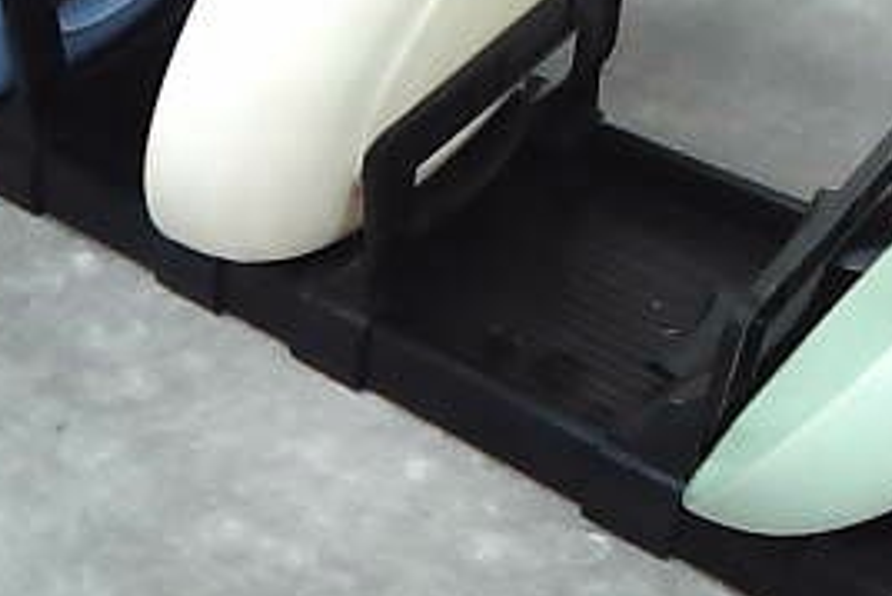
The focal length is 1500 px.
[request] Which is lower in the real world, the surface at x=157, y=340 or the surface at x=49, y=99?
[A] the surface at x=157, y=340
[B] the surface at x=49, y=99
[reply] [A] the surface at x=157, y=340
